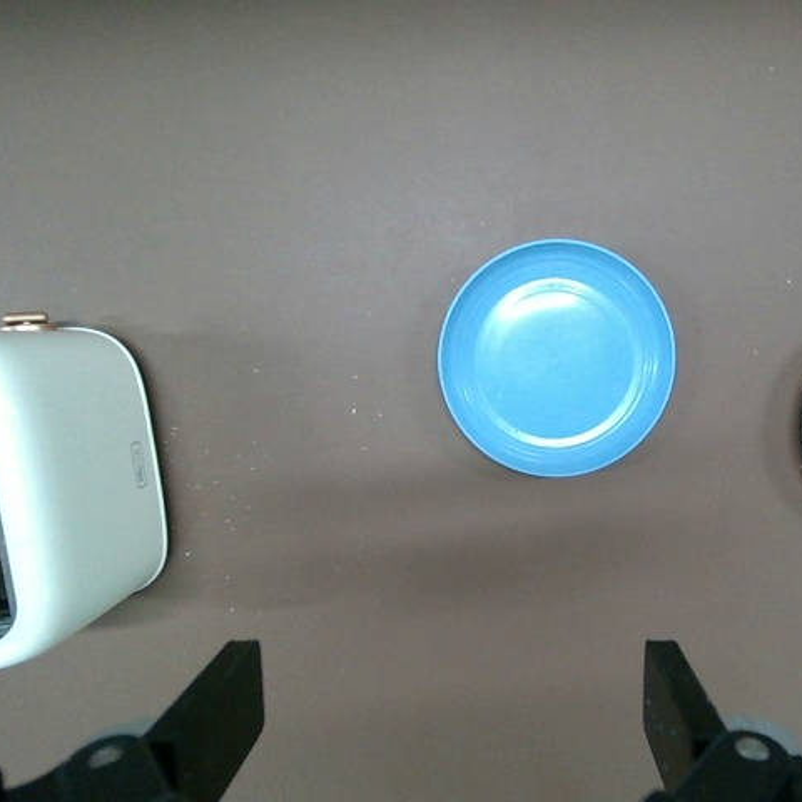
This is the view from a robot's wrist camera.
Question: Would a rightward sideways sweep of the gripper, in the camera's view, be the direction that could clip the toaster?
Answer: No

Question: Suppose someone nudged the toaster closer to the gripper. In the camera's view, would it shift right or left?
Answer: Right

